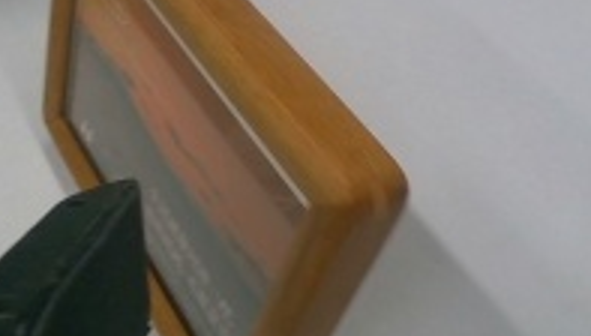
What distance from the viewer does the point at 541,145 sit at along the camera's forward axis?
28.7cm

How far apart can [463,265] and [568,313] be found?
0.04 m

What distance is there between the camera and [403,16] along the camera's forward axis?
1.104ft

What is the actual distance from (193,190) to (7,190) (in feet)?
0.43

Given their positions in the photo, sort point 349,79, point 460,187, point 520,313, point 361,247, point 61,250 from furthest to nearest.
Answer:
point 349,79 → point 460,187 → point 520,313 → point 361,247 → point 61,250

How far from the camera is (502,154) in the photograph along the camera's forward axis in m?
0.29

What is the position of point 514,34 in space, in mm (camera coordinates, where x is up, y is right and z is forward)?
(68, 111, 325)

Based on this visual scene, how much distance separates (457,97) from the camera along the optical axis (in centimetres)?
30.5

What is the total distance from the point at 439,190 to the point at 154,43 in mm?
137

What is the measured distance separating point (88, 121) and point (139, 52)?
0.205 ft

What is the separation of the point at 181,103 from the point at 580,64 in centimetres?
20.9

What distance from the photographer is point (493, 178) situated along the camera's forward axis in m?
0.28

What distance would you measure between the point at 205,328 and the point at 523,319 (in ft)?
0.39

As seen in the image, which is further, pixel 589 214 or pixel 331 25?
pixel 331 25

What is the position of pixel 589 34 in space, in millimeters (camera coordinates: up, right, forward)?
(68, 149, 322)

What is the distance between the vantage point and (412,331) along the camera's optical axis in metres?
0.25

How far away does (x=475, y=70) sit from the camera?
313 millimetres

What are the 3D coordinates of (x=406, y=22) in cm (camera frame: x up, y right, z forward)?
(7.5, 5.8, 33.4)

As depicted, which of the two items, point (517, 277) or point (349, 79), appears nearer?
point (517, 277)

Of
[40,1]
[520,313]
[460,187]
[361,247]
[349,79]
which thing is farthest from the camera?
[40,1]

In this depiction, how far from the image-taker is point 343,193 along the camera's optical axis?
0.482 ft

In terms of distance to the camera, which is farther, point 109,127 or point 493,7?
point 493,7

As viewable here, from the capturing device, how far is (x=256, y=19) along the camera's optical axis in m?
0.18
